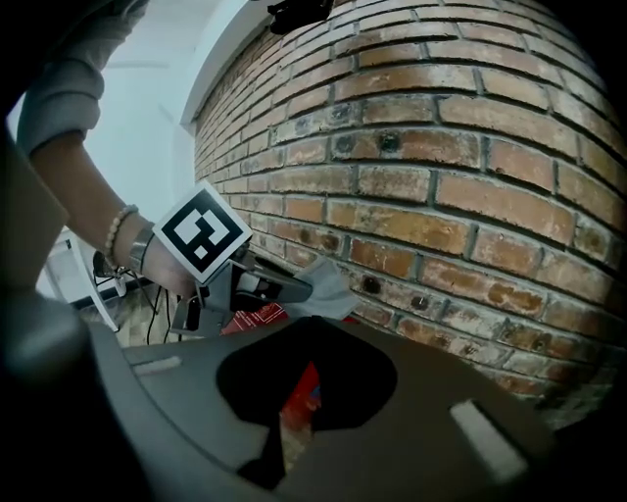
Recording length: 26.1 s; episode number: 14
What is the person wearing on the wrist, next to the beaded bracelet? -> A silver-coloured metal band
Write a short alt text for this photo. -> A fisheye view of a person's arm holding a gripper device beside a wall.
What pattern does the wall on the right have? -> It has rows of reddish-brown and tan bricks separated by grey mortar lines.
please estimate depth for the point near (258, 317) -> 0.269 m
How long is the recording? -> 26.1 s
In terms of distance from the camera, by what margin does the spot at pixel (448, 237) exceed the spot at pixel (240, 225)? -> 0.046 m
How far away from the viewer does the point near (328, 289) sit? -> 0.213 m
